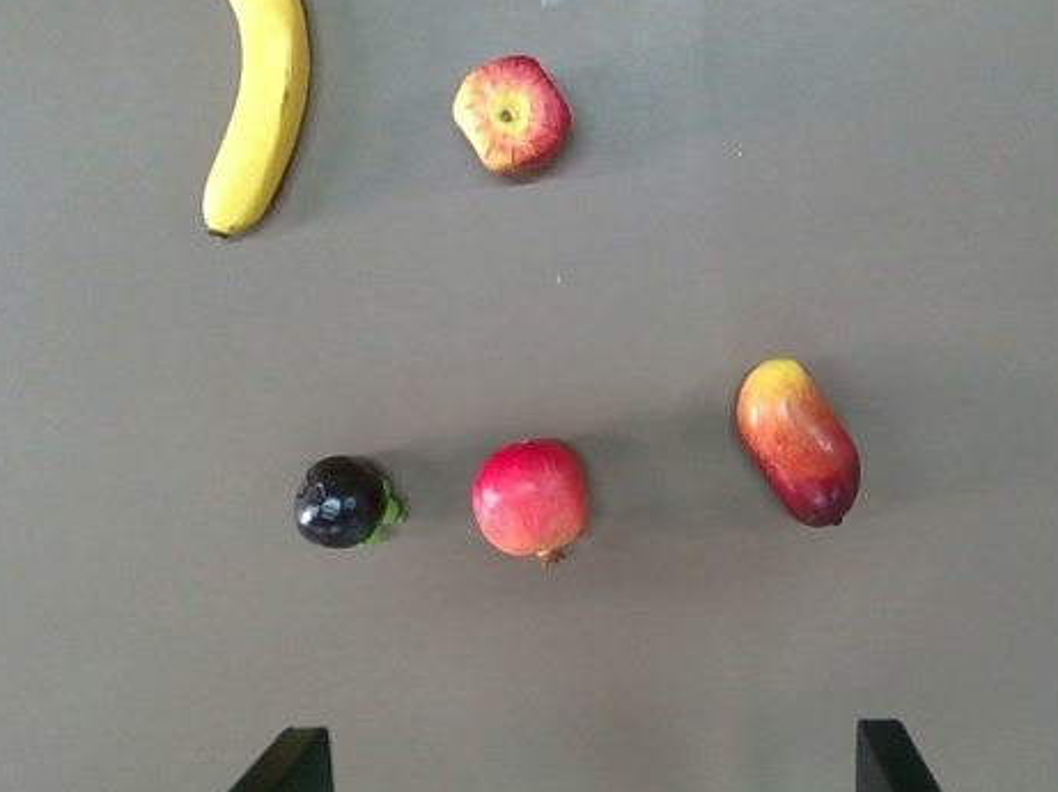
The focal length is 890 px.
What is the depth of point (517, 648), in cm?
67.6
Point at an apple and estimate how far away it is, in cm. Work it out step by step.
Position in the image: (508, 109)
Endpoints: (481, 67), (544, 163)
Size in pixels = sqrt((544 - 481)^2 + (163 - 67)^2) = 115 px
Real size ≈ 6.6 cm
Distance = focal length * real size / size in pixels = 890 * 6.6 / 115 = 51.1 cm
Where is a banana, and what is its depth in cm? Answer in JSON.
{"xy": [253, 154], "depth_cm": 55.8}
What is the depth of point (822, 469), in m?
0.590
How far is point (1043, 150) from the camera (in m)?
0.591
